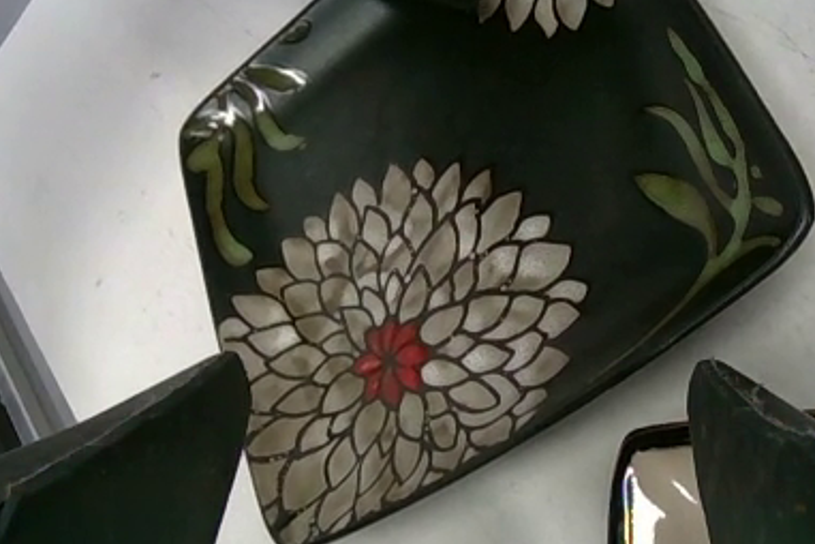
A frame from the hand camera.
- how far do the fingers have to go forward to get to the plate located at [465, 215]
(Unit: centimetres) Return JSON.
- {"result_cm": 11.4}
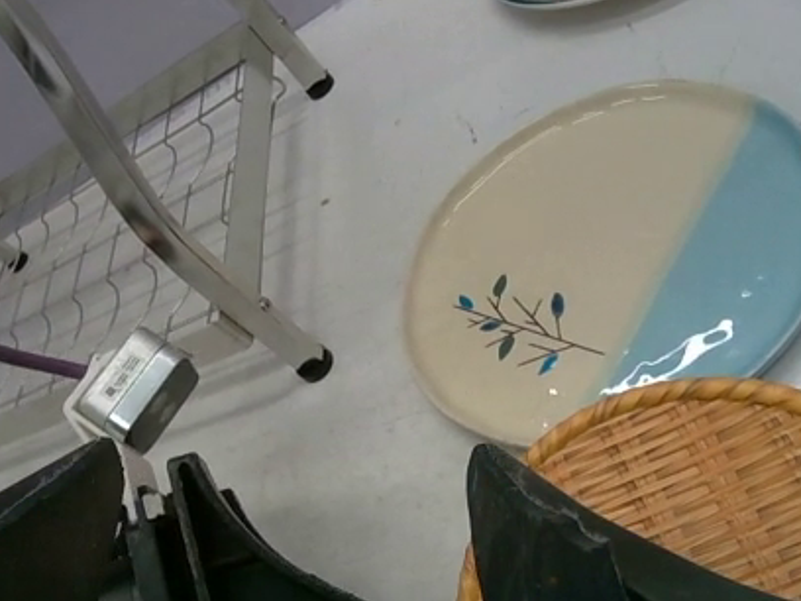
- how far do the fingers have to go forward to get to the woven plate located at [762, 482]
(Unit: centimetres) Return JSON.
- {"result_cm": 6.6}
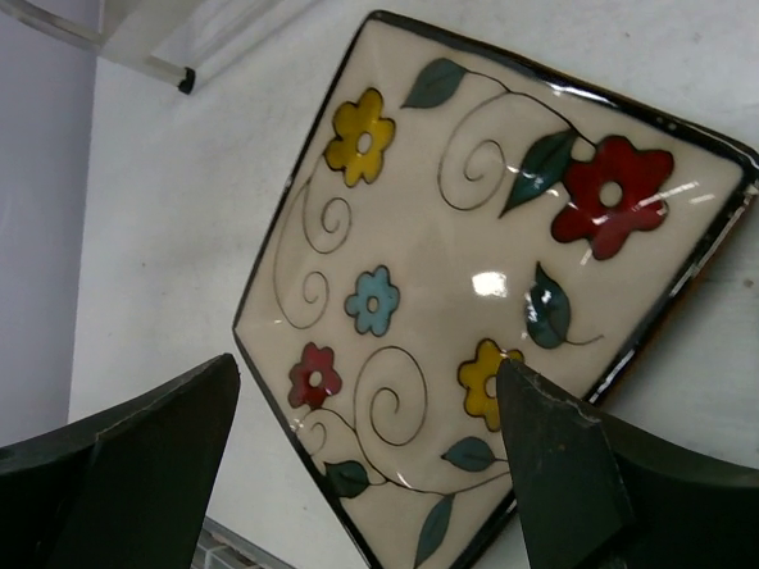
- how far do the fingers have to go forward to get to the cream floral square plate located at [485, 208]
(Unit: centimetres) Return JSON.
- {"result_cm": 8.3}
